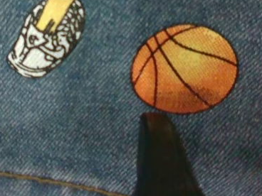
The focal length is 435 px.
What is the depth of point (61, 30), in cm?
11.7
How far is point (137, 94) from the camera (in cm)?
12.3
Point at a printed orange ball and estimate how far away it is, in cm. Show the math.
Pixel: (184, 68)
Edge pixels: (132, 69), (238, 69)
Span in the image = 238 − 132 = 106 px
Physical span ≈ 2.8 cm
Distance = focal length × physical span ÷ span in the image = 435 × 2.8 ÷ 106 = 11.5 cm
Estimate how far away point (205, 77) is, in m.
0.119
